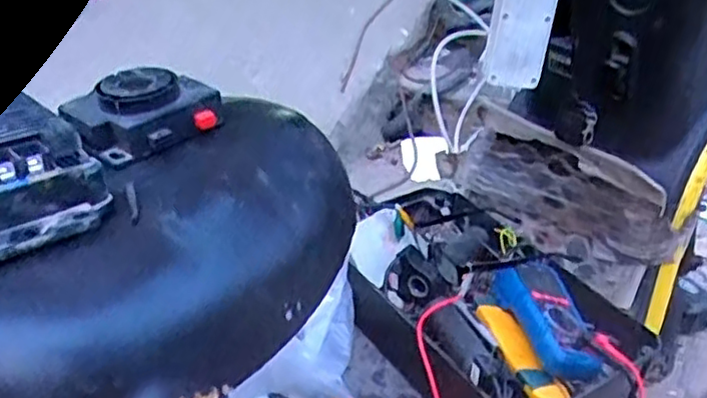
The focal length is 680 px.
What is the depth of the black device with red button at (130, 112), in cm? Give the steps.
Edge pixels: (85, 147), (215, 88)
Real size ≈ 8.7 cm
Size in the image = √((215 - 85)² + (147 - 88)²) = 143 px
Depth = focal length · real size / size in the image = 680 · 8.7 / 143 = 41.4 cm
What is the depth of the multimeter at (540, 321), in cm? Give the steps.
Edge pixels: (513, 267), (585, 380)
Real size ≈ 13.8 cm
Size in the image = √((585 - 513)² + (380 - 267)²) = 134 px
Depth = focal length · real size / size in the image = 680 · 13.8 / 134 = 70.0 cm
